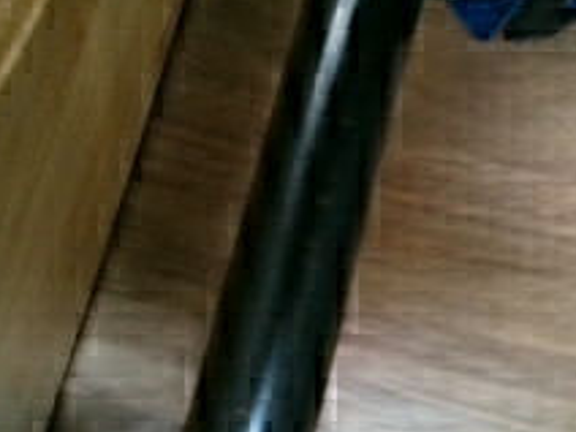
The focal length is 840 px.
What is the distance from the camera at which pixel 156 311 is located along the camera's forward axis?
0.209 metres

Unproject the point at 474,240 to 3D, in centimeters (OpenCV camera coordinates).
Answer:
(4.7, 0.6, 21.1)

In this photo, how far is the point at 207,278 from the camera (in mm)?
210

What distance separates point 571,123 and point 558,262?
1.48 inches

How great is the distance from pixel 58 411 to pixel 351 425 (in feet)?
0.232

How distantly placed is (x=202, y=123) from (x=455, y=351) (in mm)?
87

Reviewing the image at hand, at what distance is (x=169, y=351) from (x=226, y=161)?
0.165 feet

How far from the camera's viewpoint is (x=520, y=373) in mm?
203

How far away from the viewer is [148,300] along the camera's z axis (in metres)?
0.210

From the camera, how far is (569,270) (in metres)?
0.208

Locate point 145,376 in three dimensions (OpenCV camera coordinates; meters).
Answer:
(-0.035, 0.039, 0.206)

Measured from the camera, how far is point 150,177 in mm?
218

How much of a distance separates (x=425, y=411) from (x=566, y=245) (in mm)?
56

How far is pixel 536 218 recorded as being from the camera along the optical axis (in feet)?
0.695

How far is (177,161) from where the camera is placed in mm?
218

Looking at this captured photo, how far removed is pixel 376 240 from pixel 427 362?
0.109ft

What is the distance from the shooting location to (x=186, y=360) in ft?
0.676

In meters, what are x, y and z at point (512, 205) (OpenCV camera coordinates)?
(0.058, -0.003, 0.213)
